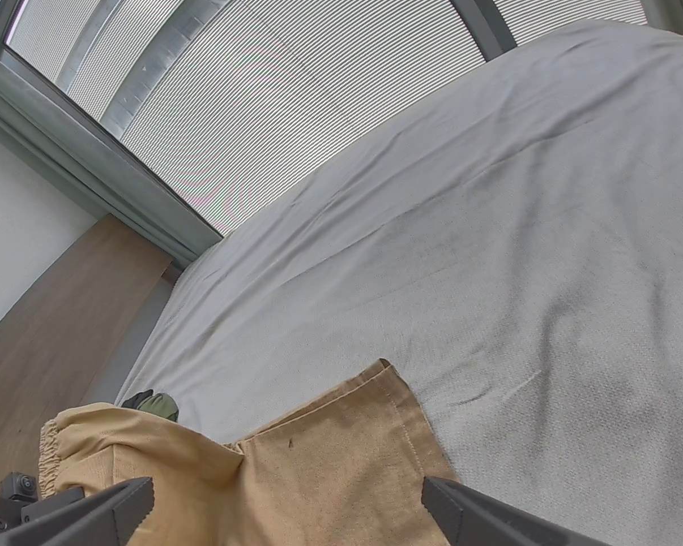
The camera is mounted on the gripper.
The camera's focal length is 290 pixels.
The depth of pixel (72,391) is 25.4 inches.
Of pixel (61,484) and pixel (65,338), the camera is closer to pixel (61,484).
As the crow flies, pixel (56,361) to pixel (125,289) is 16.8 inches.
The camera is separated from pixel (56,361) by 25.6 inches.
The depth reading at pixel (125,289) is 40.1 inches.
